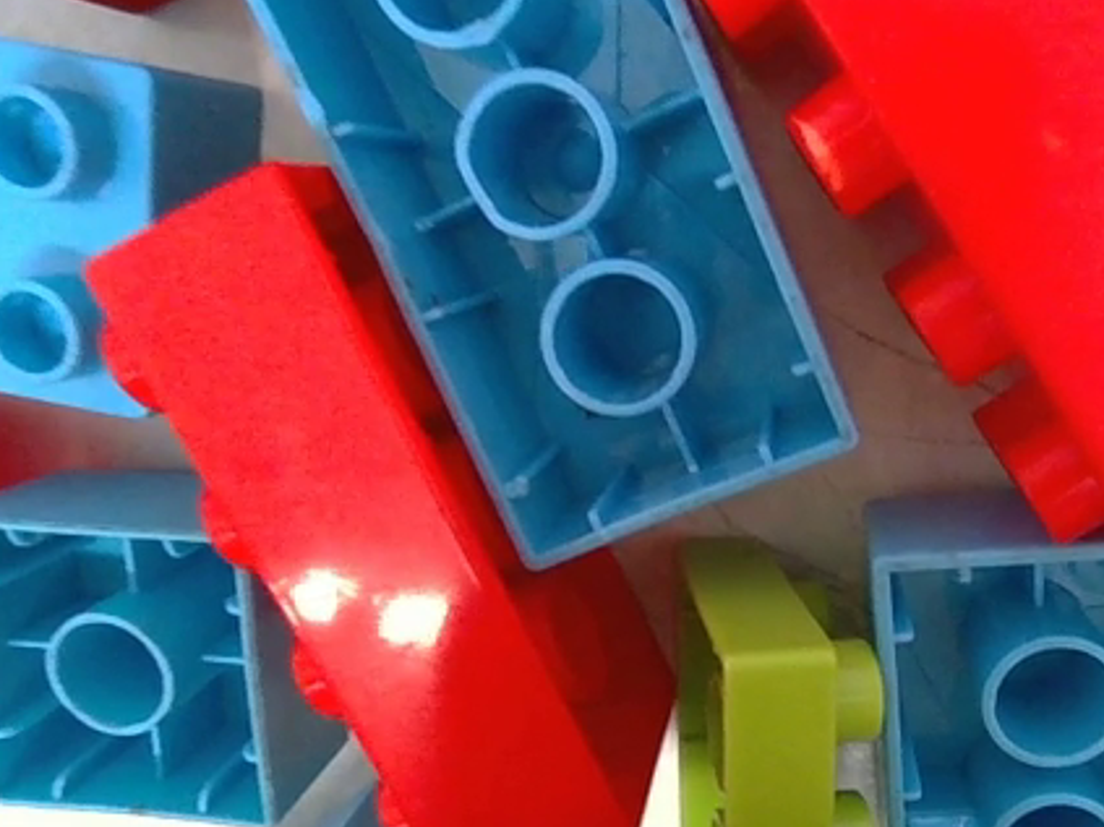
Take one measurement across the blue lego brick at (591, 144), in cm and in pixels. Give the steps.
Actual size ≈ 3.0 cm
Endpoints: (370, 236), (722, 90)
Apparent size = √((722 − 370)² + (236 − 90)²) = 381 px
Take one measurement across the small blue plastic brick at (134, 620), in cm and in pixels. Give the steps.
Actual size ≈ 3.6 cm
Endpoints: (104, 477), (176, 816)
Apparent size = √((176 − 104)² + (816 − 477)²) = 347 px
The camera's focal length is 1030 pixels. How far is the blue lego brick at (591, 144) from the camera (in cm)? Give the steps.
Depth = focal length × actual size ÷ apparent size = 1030 × 3.0 ÷ 381 = 8.1 cm
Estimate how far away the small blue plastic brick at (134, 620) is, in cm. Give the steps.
Depth = focal length × actual size ÷ apparent size = 1030 × 3.6 ÷ 347 = 10.7 cm
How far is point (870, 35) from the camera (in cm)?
7.0
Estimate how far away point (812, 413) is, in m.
0.091
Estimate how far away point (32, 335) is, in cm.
9.5
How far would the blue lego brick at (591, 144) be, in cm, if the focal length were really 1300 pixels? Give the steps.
Depth = focal length × actual size ÷ apparent size = 1300 × 3.0 ÷ 381 = 10.2 cm
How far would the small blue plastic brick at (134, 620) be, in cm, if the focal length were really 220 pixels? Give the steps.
Depth = focal length × actual size ÷ apparent size = 220 × 3.6 ÷ 347 = 2.3 cm
